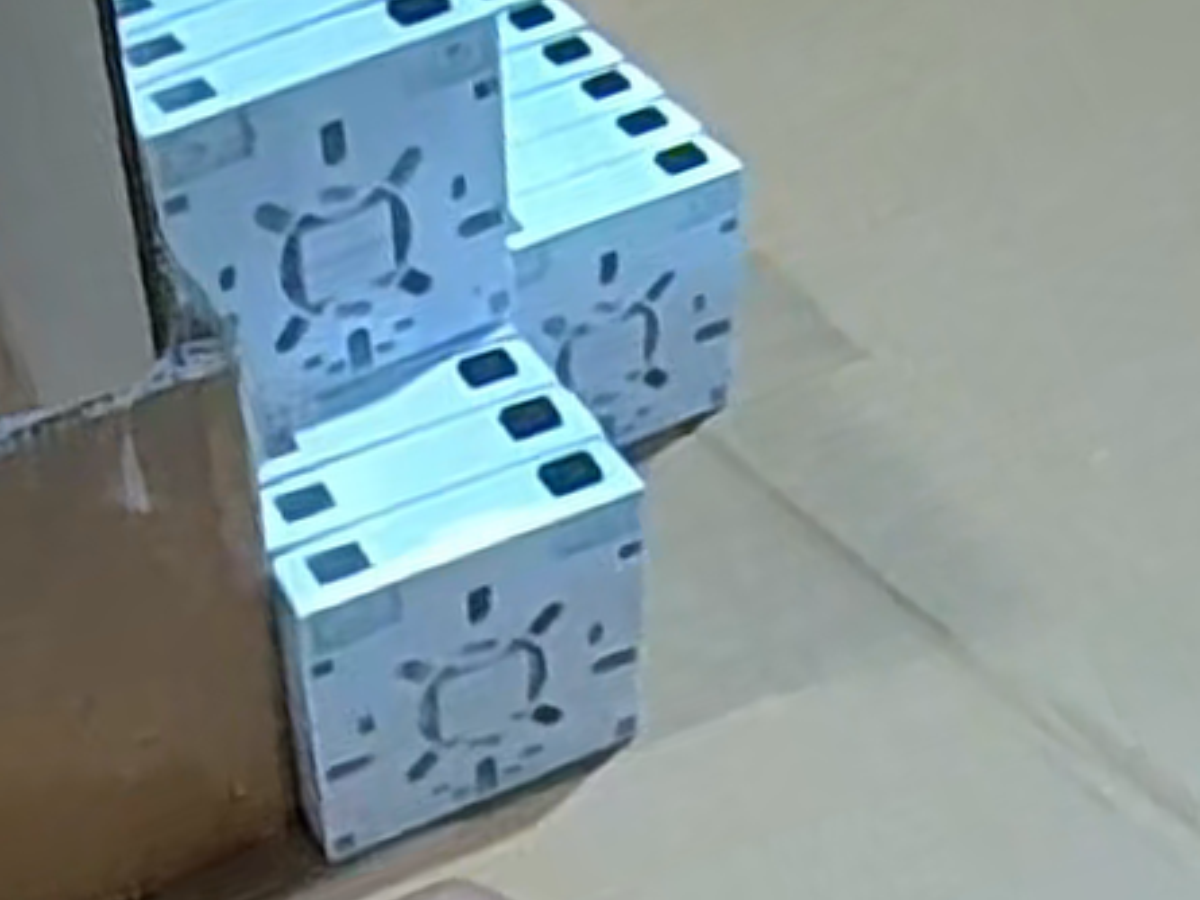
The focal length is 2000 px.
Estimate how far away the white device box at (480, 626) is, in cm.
47.2
